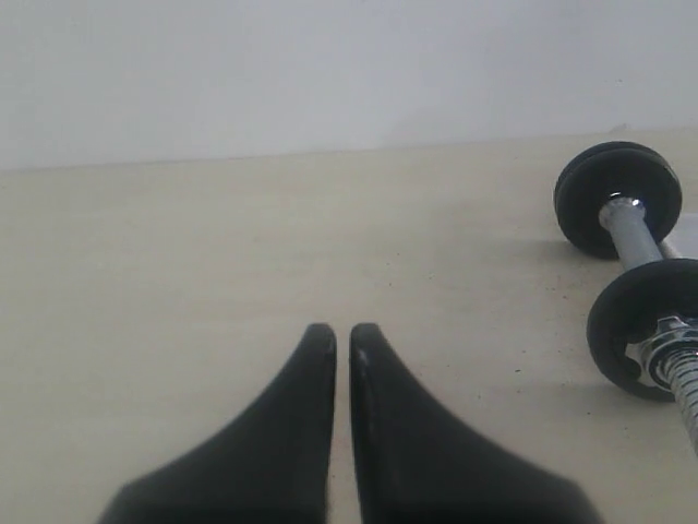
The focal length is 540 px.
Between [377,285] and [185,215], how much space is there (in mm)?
217

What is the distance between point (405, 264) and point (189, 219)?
0.215m

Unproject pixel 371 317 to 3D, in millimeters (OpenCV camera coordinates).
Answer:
(17, 55, 372)

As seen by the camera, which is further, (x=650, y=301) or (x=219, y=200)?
(x=219, y=200)

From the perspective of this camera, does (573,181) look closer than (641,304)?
No

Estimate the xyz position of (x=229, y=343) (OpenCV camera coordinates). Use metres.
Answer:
(-0.078, 0.070, 0.357)

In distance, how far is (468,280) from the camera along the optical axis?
404 mm

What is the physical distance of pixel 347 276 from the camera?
415 mm

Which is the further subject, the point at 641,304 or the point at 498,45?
the point at 498,45

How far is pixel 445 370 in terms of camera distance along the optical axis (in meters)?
0.326

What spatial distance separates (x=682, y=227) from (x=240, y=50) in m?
0.448

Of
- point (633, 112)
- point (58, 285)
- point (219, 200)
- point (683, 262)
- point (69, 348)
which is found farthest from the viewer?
point (633, 112)

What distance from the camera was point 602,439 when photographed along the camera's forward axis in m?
0.280

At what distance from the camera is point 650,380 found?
0.898 feet

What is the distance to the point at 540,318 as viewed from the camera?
1.187ft

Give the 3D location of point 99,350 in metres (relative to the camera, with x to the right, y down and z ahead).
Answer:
(-0.163, 0.075, 0.358)

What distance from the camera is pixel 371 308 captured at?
38.0 cm

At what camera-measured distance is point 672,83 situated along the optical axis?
60.3cm

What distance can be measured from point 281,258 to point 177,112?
0.868 ft

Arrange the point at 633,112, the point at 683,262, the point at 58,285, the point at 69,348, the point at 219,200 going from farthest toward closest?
the point at 633,112 > the point at 219,200 > the point at 58,285 > the point at 69,348 > the point at 683,262

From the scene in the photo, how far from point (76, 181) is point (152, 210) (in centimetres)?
12.9

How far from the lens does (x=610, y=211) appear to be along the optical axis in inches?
15.28

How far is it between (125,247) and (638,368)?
397mm
